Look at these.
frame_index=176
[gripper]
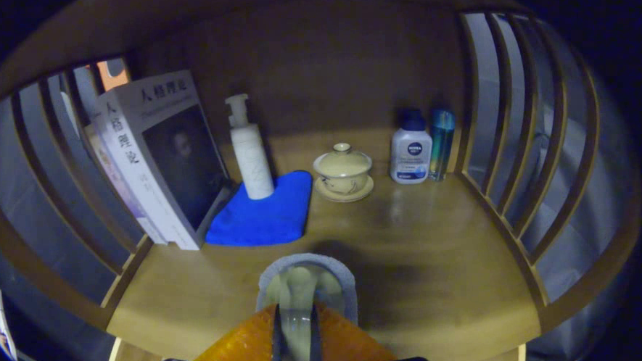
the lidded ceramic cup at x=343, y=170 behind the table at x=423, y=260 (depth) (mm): 79
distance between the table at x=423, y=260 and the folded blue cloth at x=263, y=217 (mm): 206
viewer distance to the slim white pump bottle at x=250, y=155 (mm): 327
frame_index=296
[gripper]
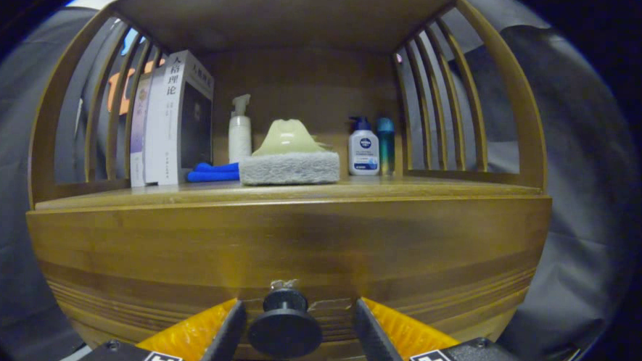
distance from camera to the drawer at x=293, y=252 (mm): 125
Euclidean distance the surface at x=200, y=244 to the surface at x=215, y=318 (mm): 51
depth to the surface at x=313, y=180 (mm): 153
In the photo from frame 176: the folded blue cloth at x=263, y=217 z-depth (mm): 292
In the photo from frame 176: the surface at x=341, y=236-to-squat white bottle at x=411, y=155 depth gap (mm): 55
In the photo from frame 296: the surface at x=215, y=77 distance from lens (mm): 455
